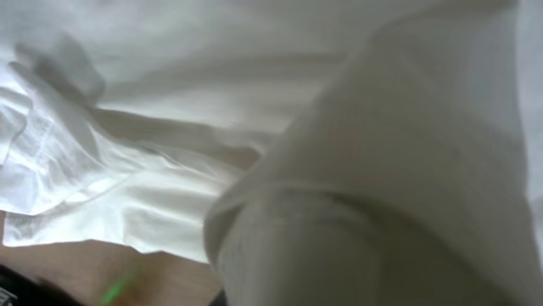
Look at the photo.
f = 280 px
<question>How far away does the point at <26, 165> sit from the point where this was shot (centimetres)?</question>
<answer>approx. 21.7 centimetres</answer>
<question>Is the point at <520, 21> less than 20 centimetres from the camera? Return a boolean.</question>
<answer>true</answer>
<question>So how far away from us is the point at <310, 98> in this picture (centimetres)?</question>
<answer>approx. 12.3 centimetres</answer>
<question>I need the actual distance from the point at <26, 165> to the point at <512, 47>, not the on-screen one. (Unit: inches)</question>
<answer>approx. 12.1 inches</answer>
